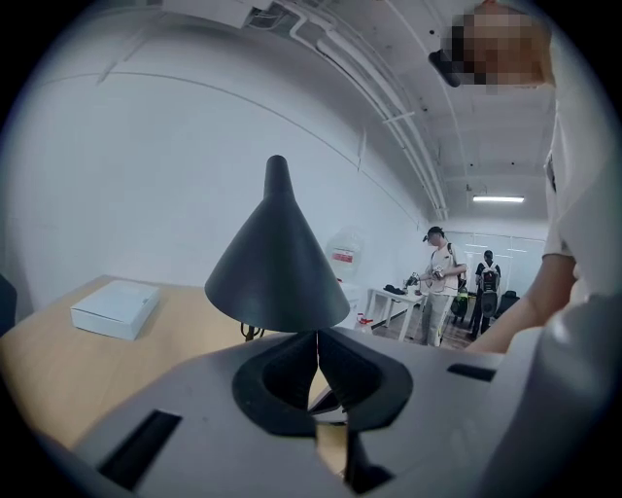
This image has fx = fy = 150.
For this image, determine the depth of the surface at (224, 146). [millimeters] 756 millimeters.
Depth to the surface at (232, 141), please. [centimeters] 77.8 centimeters.
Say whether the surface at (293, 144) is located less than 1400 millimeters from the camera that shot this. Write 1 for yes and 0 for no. 1
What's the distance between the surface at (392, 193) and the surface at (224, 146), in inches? 90.0 inches.
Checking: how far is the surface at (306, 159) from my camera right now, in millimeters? 1133 millimeters.
